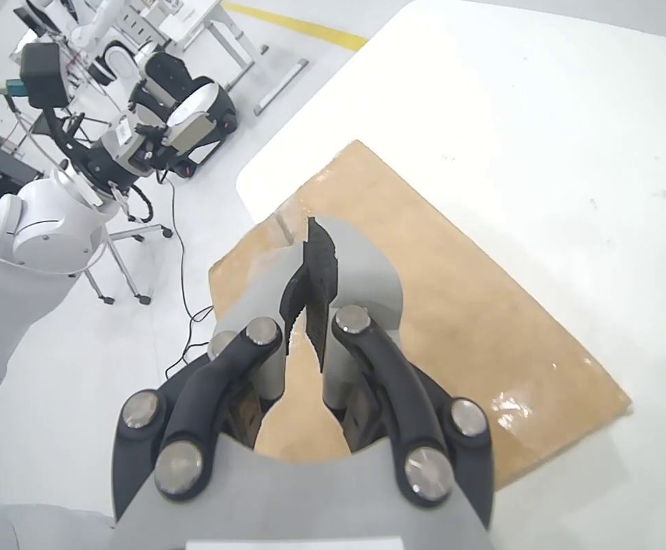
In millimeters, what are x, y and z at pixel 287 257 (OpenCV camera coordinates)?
(-17, -6, 118)

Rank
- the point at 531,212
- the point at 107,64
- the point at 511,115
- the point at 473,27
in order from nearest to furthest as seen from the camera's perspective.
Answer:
the point at 531,212
the point at 511,115
the point at 473,27
the point at 107,64

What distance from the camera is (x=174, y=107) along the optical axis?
35.9 cm

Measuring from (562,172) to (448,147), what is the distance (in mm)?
157

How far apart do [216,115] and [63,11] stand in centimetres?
88.9

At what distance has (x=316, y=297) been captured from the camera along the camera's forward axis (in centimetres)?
11.4

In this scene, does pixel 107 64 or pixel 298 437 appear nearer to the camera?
pixel 298 437

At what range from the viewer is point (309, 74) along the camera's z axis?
6.422 feet

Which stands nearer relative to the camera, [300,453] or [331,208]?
[300,453]

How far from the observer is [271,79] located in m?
2.194

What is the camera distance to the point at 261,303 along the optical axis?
9.7cm

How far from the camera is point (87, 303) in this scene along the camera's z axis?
2.268 meters

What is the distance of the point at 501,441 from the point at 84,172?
1.396 feet

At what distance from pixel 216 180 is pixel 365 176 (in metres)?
1.969

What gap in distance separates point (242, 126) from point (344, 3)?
1135 mm

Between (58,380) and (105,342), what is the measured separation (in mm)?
526

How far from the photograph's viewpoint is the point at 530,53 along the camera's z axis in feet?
1.516

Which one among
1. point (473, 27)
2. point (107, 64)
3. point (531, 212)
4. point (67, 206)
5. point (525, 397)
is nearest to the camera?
point (525, 397)

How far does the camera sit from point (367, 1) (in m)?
1.932

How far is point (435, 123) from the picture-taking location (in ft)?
1.679

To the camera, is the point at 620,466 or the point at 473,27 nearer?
the point at 620,466

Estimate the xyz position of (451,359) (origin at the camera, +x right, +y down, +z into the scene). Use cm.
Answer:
(7.2, 5.3, 21.5)

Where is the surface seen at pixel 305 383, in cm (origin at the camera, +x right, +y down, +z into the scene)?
(-2.4, 8.5, 26.7)
